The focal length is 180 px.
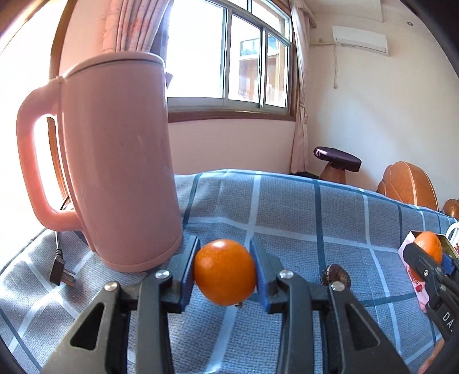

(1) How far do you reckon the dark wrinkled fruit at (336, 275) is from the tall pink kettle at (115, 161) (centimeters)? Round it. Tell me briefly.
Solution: I'd say 25cm.
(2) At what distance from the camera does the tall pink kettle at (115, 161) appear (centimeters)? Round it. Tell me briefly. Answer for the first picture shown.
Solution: The tall pink kettle at (115, 161) sits about 13cm away.
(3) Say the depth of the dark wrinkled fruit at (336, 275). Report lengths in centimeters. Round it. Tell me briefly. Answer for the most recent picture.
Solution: About 15cm from the camera.
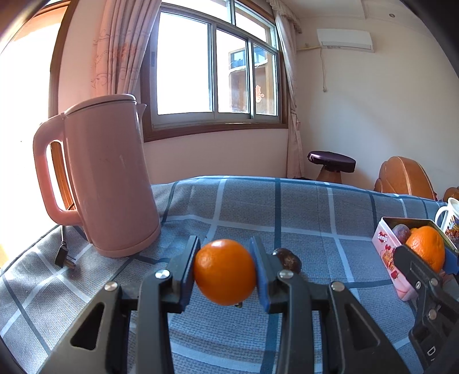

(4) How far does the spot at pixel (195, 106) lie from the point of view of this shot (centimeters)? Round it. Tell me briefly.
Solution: 120cm.
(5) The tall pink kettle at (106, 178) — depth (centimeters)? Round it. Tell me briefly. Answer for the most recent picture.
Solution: 19cm or so.
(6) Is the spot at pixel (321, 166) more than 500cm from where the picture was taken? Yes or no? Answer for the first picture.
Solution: no
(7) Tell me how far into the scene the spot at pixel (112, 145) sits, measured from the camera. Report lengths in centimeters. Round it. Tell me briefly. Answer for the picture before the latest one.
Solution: The spot at pixel (112, 145) sits about 12cm away.
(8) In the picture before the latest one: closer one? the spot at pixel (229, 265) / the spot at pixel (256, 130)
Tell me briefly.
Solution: Closer: the spot at pixel (229, 265)
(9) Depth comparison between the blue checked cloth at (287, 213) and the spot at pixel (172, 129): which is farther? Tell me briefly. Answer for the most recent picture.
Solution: The spot at pixel (172, 129) is the more distant one.
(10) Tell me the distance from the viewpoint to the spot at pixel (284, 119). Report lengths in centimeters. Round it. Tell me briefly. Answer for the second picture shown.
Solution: It's about 203cm away.
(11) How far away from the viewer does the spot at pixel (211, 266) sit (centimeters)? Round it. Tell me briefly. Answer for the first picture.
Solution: Around 9cm.
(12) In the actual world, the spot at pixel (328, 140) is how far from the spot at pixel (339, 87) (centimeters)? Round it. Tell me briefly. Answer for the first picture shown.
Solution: 79cm or so.
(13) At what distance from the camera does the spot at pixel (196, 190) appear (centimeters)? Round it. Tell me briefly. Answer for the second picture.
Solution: Estimated at 33cm.
